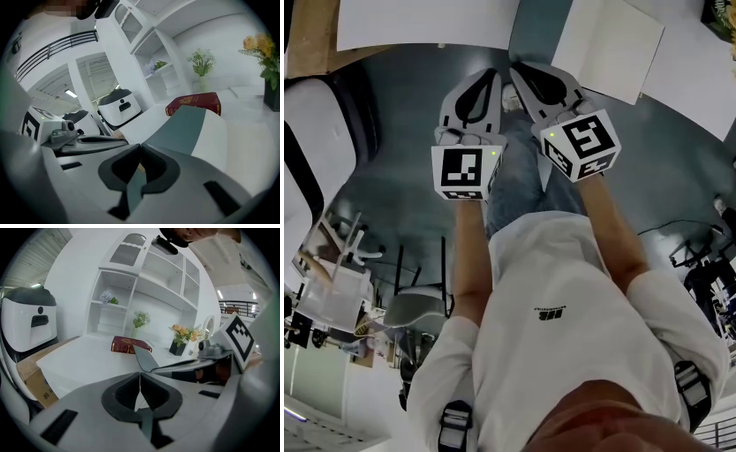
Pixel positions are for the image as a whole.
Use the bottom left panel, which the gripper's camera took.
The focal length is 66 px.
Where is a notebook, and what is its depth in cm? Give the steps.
Location: (130, 344)
Edges: (111, 343), (151, 348)
Span in pixels = sqrt((151 - 111)**2 + (348 - 343)**2) = 40 px
Actual span ~ 22.0 cm
Distance = focal length * actual span / span in pixels = 66 * 22.0 / 40 = 36.3 cm
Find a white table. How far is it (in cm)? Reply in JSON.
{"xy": [83, 358], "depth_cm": 19.9}
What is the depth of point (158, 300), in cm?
68.5
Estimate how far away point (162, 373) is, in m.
0.093
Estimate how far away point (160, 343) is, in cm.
76.6
